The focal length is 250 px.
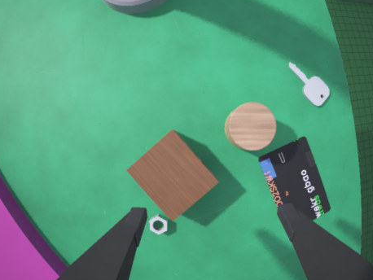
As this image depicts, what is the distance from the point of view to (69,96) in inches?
9.22

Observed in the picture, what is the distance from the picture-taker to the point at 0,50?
0.239 meters

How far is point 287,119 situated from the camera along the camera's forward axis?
0.743 ft

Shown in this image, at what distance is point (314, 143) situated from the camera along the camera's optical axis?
225 mm

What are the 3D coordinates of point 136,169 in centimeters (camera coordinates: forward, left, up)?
(20.2, 4.1, -2.4)

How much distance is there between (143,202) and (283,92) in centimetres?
17.2

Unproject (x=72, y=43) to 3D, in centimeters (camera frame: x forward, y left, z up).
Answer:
(23.5, 12.5, 10.1)

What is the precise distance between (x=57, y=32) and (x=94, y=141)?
13.2 centimetres

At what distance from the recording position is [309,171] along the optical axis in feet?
0.737

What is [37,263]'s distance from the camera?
0.763ft

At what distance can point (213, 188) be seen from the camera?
0.751 feet

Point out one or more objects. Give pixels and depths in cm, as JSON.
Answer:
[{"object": "card", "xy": [296, 178], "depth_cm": 22.5}, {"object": "key", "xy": [312, 87], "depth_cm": 22.2}, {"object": "cylinder", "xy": [251, 126], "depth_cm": 19.4}, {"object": "nut", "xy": [156, 229], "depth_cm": 22.5}, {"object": "block", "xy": [172, 175], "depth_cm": 20.1}]

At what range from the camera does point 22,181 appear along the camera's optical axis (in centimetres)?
23.6
